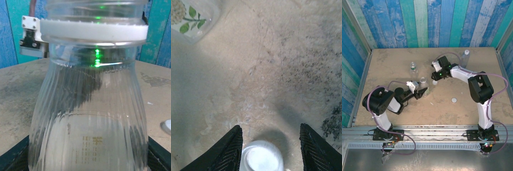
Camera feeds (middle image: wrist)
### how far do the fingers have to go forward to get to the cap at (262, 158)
Roughly 0.012 metres.

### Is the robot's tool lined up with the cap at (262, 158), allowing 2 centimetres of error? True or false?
False.

